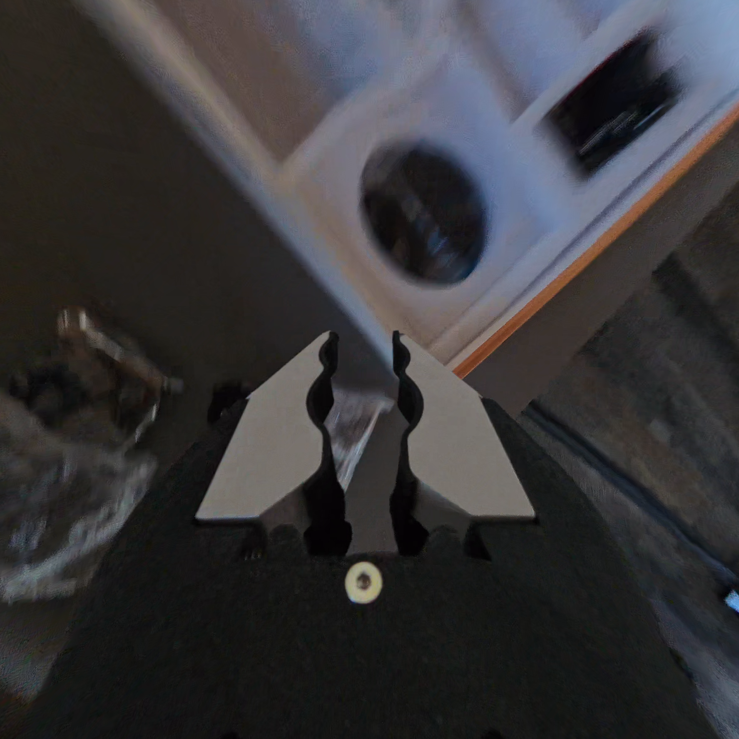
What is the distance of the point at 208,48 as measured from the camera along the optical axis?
0.671 ft

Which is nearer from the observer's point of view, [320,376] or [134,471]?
[320,376]

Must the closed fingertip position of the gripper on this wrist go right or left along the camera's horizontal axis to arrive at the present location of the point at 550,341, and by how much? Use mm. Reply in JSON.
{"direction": "right", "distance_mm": 165}

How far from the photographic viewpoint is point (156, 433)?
235 mm

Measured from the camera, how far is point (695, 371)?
123.0 cm

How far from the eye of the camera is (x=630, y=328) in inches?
45.72

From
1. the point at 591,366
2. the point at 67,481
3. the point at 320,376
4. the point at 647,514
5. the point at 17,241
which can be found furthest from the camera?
the point at 647,514

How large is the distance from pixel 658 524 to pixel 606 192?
1.680m

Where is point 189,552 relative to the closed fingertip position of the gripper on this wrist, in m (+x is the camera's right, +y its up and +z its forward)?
(-0.032, -0.049, -0.095)

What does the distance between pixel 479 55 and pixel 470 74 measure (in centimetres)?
1.1

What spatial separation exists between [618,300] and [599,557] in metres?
0.313

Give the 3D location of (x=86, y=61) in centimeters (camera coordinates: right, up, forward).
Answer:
(-18.5, 20.2, 20.3)

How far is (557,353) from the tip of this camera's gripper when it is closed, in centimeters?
21.7

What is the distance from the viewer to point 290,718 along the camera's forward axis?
38 mm

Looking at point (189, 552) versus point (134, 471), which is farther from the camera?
point (134, 471)

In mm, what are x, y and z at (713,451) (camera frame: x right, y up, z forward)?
(1424, -339, 1285)

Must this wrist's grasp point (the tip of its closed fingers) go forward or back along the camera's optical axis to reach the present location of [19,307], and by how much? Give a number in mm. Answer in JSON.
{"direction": "forward", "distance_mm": 61}

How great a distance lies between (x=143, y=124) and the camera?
0.213m

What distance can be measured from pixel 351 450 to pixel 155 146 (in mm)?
265

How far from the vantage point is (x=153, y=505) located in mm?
65

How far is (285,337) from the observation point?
9.64 inches

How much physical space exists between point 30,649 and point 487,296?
425mm

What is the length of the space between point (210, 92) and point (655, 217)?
375 mm

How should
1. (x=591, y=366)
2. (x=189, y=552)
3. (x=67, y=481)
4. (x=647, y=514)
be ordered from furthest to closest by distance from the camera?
(x=647, y=514) > (x=591, y=366) > (x=67, y=481) > (x=189, y=552)

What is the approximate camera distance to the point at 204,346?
0.775 ft

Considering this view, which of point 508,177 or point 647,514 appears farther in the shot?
point 647,514

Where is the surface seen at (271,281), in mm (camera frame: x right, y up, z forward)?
(-75, 68, 238)
